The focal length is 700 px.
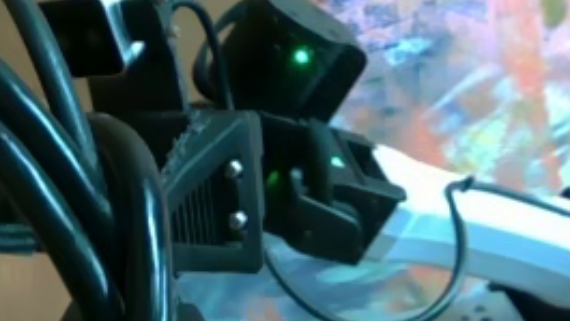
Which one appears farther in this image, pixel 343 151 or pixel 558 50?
pixel 558 50

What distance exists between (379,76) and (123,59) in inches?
32.91

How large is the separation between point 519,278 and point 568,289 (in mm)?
40

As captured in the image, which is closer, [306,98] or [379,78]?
[306,98]

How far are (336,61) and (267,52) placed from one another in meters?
0.04

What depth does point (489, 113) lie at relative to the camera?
118.1 centimetres

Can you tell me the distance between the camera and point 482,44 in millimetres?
1112

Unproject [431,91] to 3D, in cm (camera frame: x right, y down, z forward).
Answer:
(22.0, -10.9, 114.0)

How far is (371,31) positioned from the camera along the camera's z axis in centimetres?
106.5

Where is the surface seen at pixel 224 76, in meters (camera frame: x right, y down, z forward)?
(-0.032, -0.045, 0.371)

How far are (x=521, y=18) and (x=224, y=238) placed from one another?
921 millimetres

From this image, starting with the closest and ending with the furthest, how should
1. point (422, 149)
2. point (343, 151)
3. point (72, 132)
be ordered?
point (72, 132) → point (343, 151) → point (422, 149)

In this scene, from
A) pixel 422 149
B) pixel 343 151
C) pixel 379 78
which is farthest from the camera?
pixel 422 149

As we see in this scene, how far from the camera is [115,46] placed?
0.30m

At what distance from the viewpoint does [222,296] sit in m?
1.25

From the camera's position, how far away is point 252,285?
4.076 feet

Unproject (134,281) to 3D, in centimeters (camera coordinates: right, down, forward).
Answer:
(-1.7, 1.4, 8.1)

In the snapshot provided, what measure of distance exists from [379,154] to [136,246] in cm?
39.5

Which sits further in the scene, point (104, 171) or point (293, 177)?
point (293, 177)

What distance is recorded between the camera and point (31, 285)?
2.296 feet

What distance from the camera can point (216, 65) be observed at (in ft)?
1.21

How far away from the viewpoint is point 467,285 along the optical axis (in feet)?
1.96

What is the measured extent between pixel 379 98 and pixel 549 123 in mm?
284
